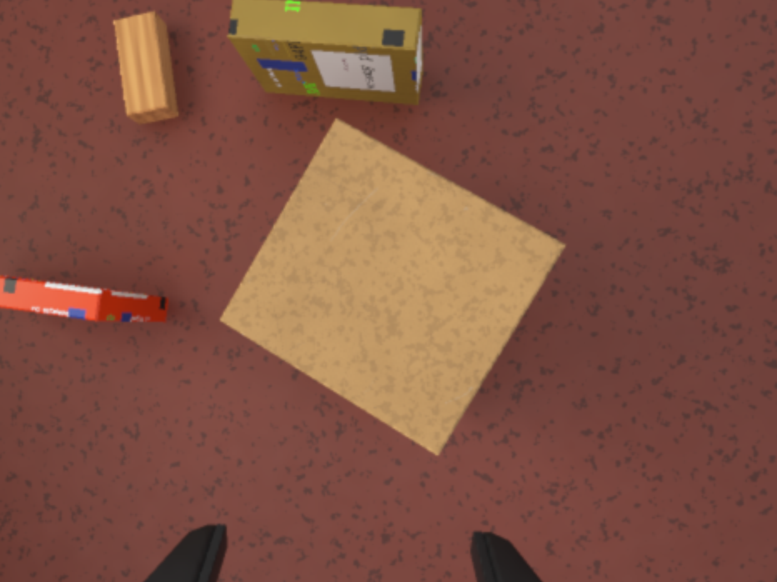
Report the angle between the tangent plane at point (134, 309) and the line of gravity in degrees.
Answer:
0°.
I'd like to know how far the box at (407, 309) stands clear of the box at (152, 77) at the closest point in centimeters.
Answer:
10.8cm.
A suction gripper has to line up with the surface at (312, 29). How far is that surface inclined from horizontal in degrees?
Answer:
0°.
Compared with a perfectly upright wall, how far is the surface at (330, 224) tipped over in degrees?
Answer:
90°.
